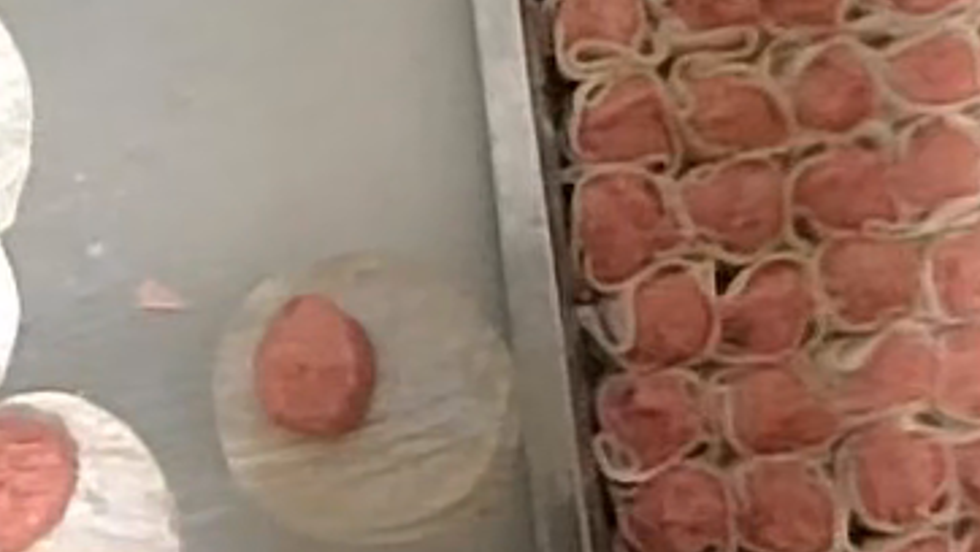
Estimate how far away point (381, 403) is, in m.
0.511
